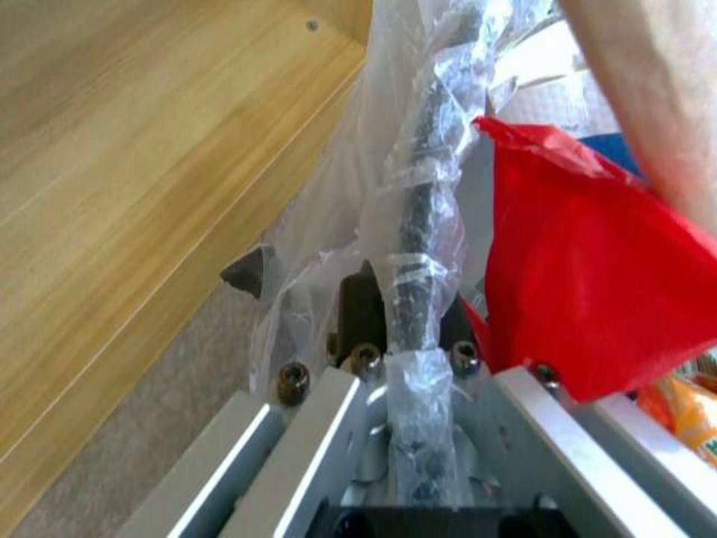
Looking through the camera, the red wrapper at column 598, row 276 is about one hundred millimetres away.
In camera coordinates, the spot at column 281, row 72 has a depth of three hundred eighty-seven millimetres.
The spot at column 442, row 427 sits ninety-two millimetres from the camera.
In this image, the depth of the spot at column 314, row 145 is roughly four hundred seventeen millimetres.
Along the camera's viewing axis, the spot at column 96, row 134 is three hundred twenty-seven millimetres out.
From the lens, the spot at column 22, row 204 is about two hundred ninety-six millimetres away.
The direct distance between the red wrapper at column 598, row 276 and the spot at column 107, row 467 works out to three hundred ninety-one millimetres.
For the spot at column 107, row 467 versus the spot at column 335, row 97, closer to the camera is the spot at column 107, row 467.
